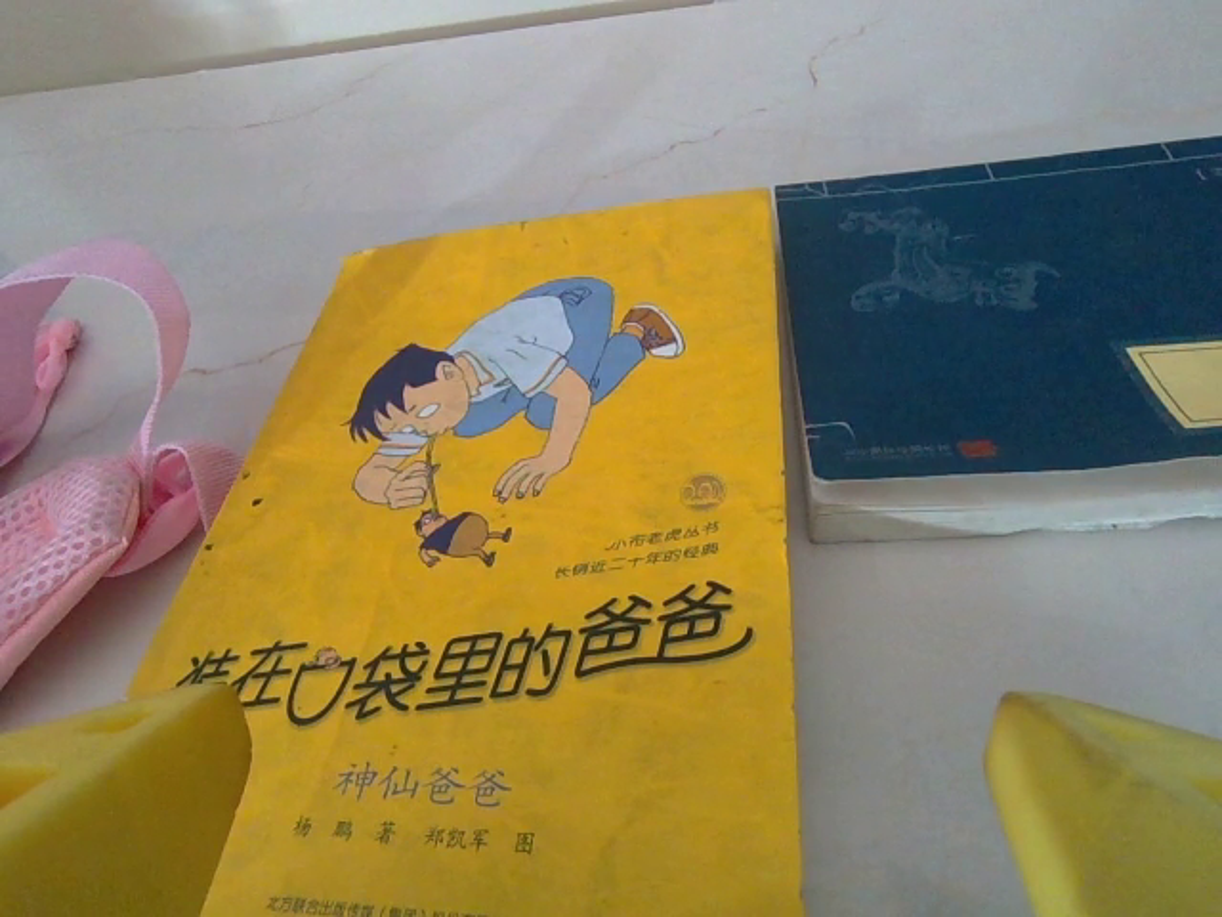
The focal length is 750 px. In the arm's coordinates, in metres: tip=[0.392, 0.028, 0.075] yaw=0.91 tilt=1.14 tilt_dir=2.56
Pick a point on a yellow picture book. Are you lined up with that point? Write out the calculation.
Yellow picture book: at (535, 574)
Where the gripper would land, going straight down: (657, 810)
Gap right in the picture ~ -0.025 m
Gap up in the picture ~ 0.049 m
Picture right, in the arm's axes = (cos(yaw), sin(yaw)) = (cos(0.91), sin(0.91)) = (0.614, 0.790)
Picture up, in the arm's axes = (-sin(yaw), cos(yaw)) = (-0.790, 0.614)
Move = gap right * picture right + gap up * picture up = -0.025 * (0.614, 0.790) + 0.049 * (-0.790, 0.614) = (-0.054, 0.010) m
Target = tip + move = (0.392, 0.028) + (-0.054, 0.010) = (0.338, 0.038) m
Distance to move = sqrt((-0.054)**2 + 0.010**2) = 0.055 m
Lined up (within 0.02 m)? 0.055 >= 0.02, so no
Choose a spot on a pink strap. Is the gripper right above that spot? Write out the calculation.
Pink strap: at (96, 495)
Where the gripper would land, going straight down: (657, 810)
Gap right in the picture ~ -0.140 m
Gap up in the picture ~ 0.076 m
Picture right, in the arm's axes = (cos(yaw), sin(yaw)) = (cos(0.91), sin(0.91)) = (0.614, 0.790)
Picture up, in the arm's axes = (-sin(yaw), cos(yaw)) = (-0.790, 0.614)
Move = gap right * picture right + gap up * picture up = -0.140 * (0.614, 0.790) + 0.076 * (-0.790, 0.614) = (-0.146, -0.064) m
Target = tip + move = (0.392, 0.028) + (-0.146, -0.064) = (0.246, -0.036) m
Distance to move = sqrt((-0.146)**2 + (-0.064)**2) = 0.159 m
Lined up (within 0.02 m)? 0.159 >= 0.02, so no
